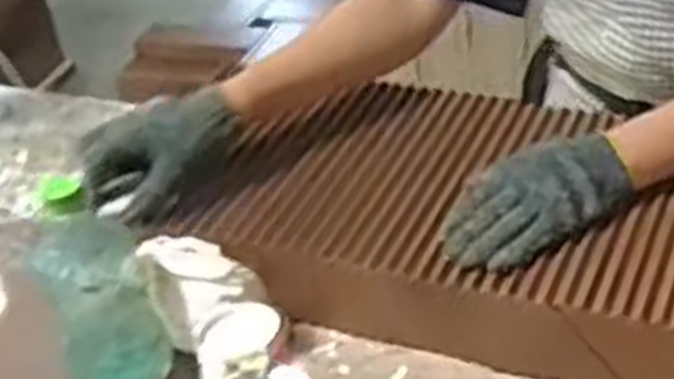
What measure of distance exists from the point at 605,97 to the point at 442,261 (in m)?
0.342

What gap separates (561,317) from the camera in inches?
34.15

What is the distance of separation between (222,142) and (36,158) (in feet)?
1.139

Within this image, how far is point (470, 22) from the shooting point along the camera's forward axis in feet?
7.261

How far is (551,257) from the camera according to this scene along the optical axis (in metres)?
0.910

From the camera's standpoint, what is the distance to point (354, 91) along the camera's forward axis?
1128 mm

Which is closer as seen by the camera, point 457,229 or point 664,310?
point 664,310

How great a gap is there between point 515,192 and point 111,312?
355 millimetres

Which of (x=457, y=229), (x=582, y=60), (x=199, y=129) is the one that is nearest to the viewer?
(x=457, y=229)

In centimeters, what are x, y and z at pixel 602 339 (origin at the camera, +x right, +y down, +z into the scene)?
(21.5, 12.2, 86.0)

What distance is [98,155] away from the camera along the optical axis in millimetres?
1037

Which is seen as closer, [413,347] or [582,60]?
[413,347]

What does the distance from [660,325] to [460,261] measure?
0.181 meters

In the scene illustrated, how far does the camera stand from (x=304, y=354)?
0.996 metres

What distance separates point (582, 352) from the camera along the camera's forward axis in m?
0.888

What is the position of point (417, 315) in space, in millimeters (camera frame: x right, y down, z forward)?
(75, 118, 1010)

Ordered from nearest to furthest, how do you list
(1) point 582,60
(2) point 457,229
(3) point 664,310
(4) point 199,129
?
1. (3) point 664,310
2. (2) point 457,229
3. (4) point 199,129
4. (1) point 582,60

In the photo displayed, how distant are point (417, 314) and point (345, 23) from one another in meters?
0.300

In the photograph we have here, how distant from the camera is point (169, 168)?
104.3 cm

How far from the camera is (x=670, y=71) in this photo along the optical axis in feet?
3.357

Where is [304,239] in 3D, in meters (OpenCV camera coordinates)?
(-0.030, 0.047, 1.041)

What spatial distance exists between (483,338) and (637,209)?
0.184m

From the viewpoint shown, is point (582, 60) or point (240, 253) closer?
point (240, 253)
